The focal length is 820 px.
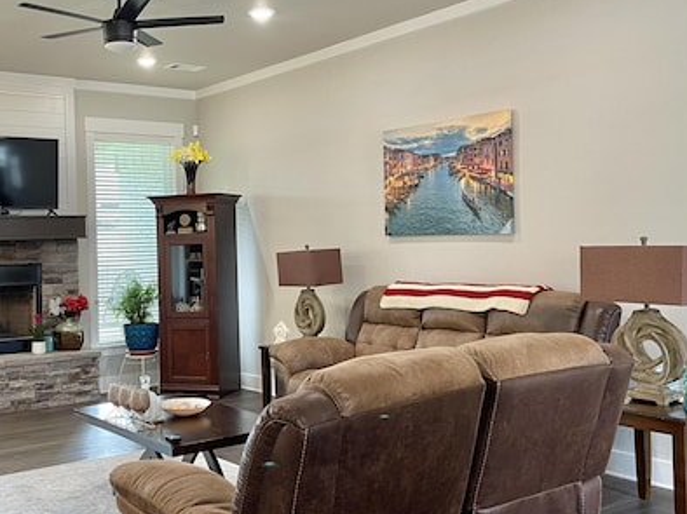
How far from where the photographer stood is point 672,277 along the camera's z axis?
3.63 meters

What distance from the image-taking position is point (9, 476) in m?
4.67

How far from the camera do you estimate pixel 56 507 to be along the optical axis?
410cm

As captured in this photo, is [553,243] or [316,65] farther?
[316,65]

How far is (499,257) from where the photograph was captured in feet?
17.5

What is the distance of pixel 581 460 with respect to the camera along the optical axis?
280 centimetres

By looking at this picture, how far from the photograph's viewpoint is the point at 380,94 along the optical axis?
6.14 meters

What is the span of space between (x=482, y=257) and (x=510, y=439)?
3017 mm

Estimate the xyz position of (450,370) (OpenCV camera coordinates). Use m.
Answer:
(0.29, 0.31, 2.30)

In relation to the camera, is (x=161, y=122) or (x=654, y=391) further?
(x=161, y=122)

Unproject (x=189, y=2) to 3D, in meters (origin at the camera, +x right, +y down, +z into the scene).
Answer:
(-0.98, -1.63, 5.14)

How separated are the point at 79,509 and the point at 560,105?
352 cm

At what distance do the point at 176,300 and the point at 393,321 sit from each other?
8.41ft

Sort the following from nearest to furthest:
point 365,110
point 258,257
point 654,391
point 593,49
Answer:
point 654,391 < point 593,49 < point 365,110 < point 258,257

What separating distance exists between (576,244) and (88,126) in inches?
184

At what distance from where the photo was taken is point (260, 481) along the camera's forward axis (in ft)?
6.67

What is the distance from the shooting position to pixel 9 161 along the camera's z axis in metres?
6.84

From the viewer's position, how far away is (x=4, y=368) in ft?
21.4

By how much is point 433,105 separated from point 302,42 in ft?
4.16

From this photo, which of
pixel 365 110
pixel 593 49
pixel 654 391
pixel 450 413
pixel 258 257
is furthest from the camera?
pixel 258 257

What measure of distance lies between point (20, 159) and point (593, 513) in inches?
224

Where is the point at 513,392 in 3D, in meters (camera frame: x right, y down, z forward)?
(0.49, 0.39, 2.44)

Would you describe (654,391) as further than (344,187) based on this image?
No
